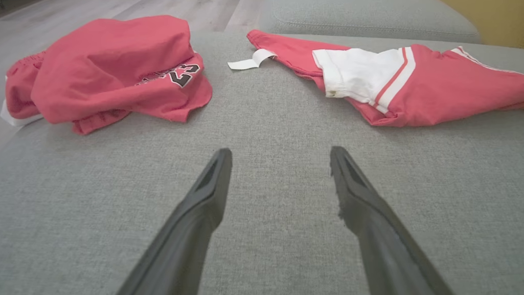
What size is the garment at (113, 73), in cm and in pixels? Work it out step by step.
Actual span ≈ 19.3 cm
Endpoints: (5, 88), (202, 62)
Span in pixels = √((202 − 5)² + (88 − 62)²) = 199 px
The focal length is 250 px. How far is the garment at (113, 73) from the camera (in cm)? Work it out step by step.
Distance = focal length × actual span / span in pixels = 250 × 19.3 / 199 = 24.2 cm
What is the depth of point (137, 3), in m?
1.772
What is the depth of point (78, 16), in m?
1.536
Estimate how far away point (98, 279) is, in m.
0.144
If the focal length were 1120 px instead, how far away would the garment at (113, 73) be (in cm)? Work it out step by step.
Distance = focal length × actual span / span in pixels = 1120 × 19.3 / 199 = 108.6 cm
